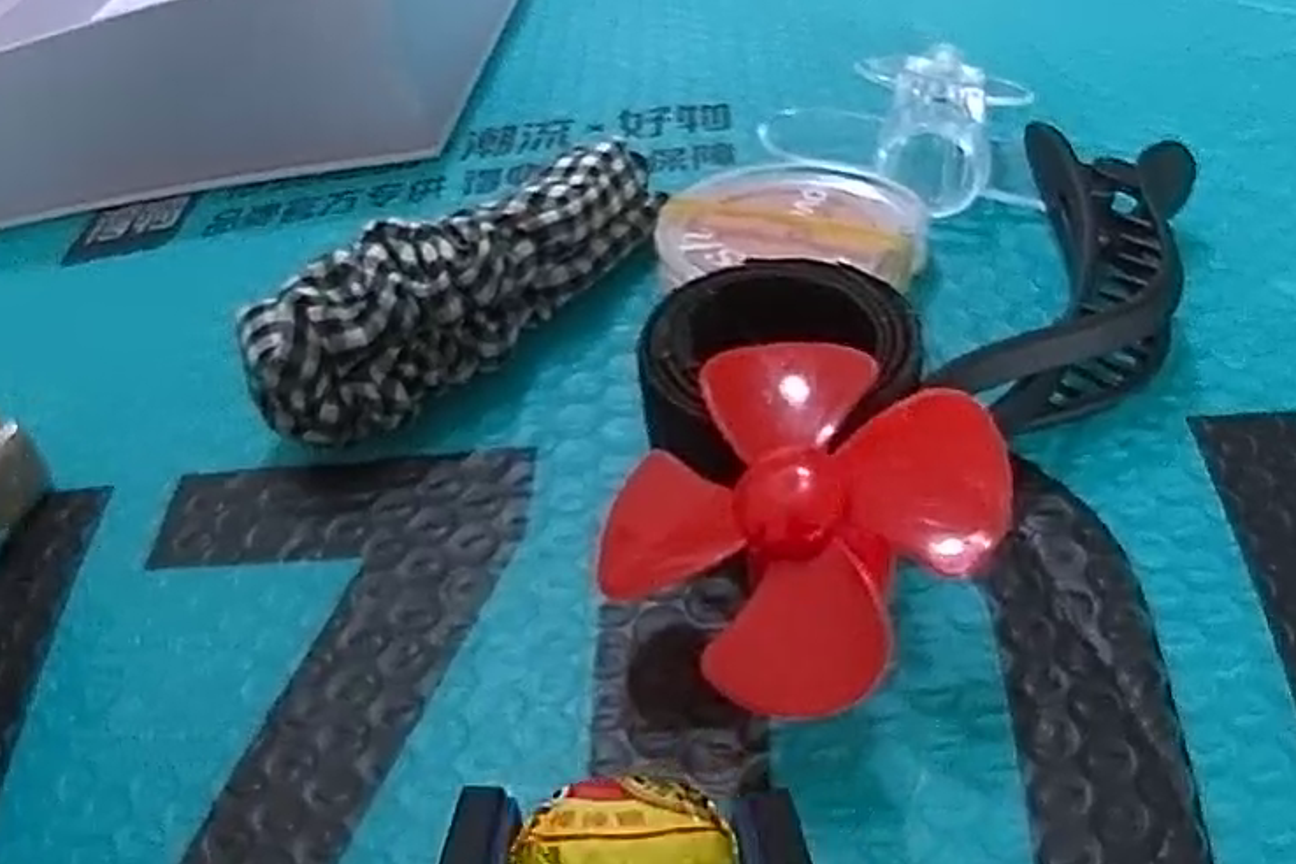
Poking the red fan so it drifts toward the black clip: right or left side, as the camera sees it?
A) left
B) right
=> A) left
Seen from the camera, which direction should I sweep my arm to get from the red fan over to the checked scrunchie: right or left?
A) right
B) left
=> B) left
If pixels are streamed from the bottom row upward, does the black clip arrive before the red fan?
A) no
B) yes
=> A) no
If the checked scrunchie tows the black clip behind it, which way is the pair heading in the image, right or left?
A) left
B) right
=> A) left
